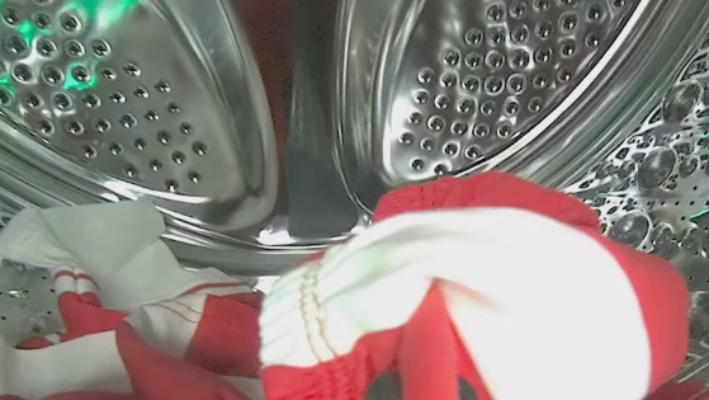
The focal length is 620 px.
Question: Work out how far the spot at pixel x=184, y=64 is from the camera's viewpoint.
Options: 9.5 in | 20.9 in | 14.1 in
Answer: 14.1 in

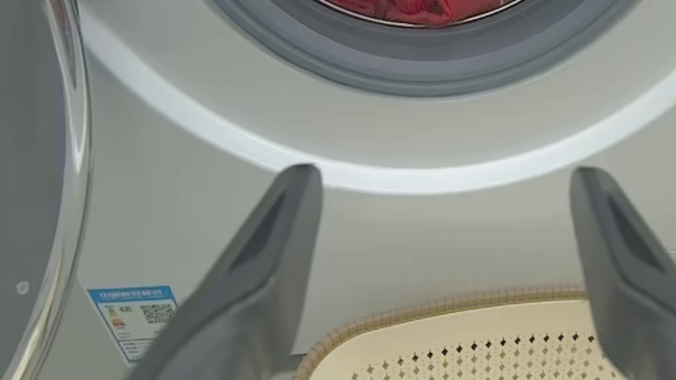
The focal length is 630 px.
Question: Work out how far the spot at pixel x=54, y=161 is from the camera's viewpoint.
Options: 19.0 in | 26.6 in | 13.5 in | 9.7 in
Answer: 9.7 in

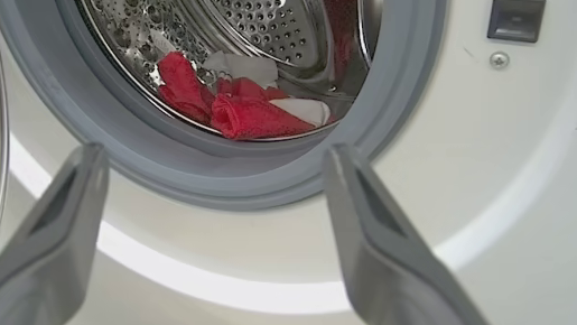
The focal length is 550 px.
Question: Work out how far the spot at pixel x=75, y=131 is from the camera's viewpoint.
Options: 8.3 in | 15.7 in | 29.5 in | 4.4 in
Answer: 15.7 in

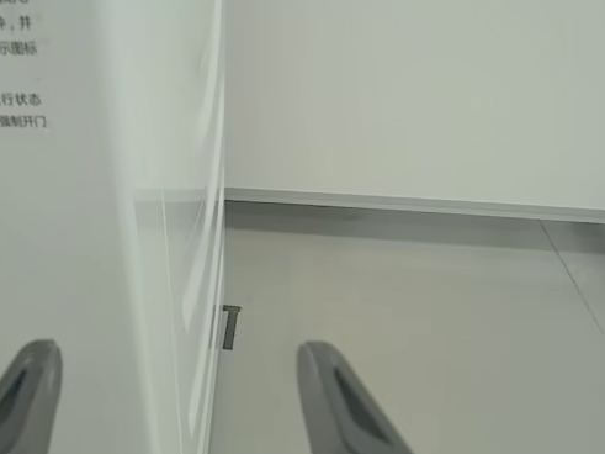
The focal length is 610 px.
Question: Work out how far the spot at pixel x=536, y=423 is from the camera's viewpoint.
Options: 12.4 in | 24.6 in
Answer: 24.6 in

